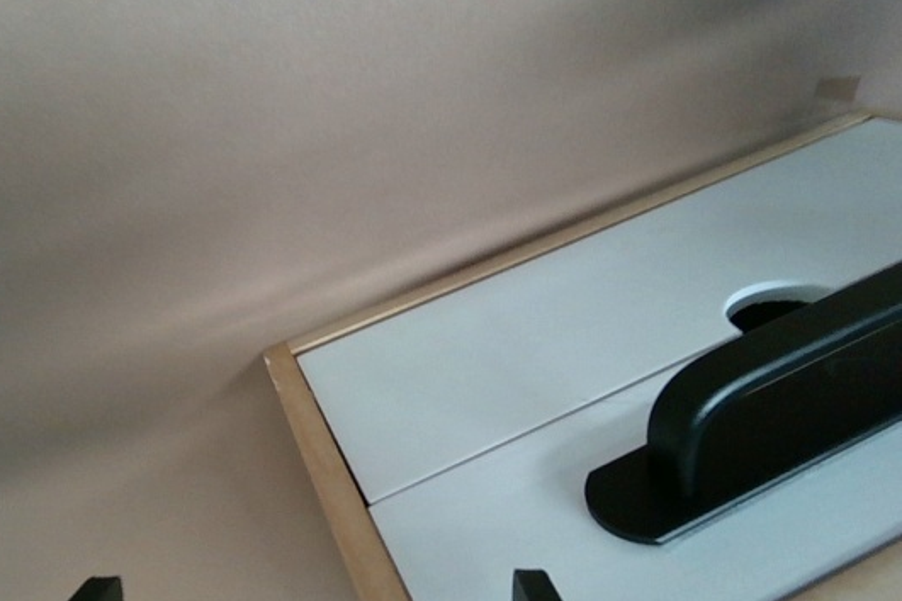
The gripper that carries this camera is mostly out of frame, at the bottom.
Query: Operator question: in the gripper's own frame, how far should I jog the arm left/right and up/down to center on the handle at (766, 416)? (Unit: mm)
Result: Move the gripper 135 mm right and 34 mm up.
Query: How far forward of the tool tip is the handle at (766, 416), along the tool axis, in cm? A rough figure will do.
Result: Estimated 4 cm.
